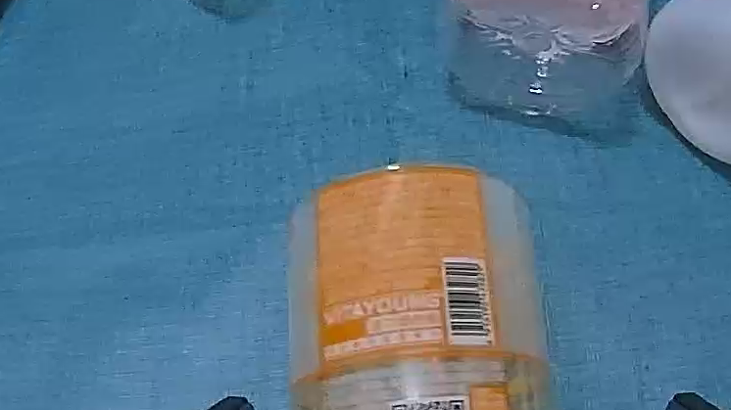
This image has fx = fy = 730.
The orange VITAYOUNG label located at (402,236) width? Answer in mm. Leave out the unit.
35
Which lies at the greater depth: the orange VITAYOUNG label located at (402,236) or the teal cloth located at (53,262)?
teal cloth
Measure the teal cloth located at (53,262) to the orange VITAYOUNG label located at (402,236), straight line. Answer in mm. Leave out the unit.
126
